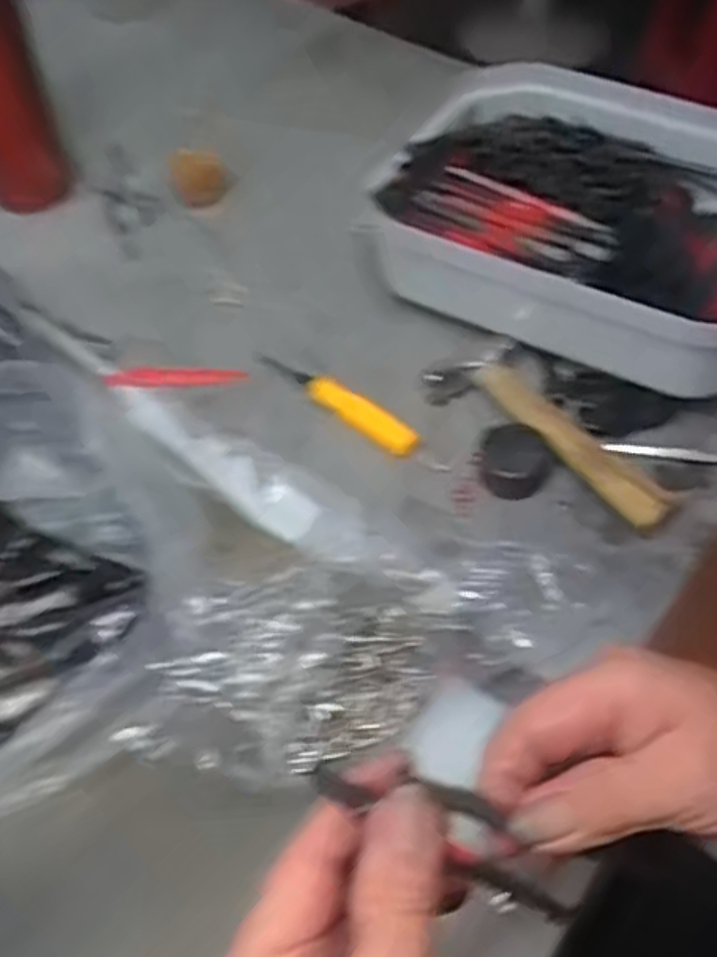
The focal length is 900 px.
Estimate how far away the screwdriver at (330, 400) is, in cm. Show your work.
Edges: (263, 355), (408, 455)
Actual size parallel to the image plane ≈ 10.0 cm
Size in pixels = √((408 − 263)² + (455 − 355)²) = 176 px
Distance = focal length × actual size / size in pixels = 900 × 10.0 / 176 = 51.1 cm
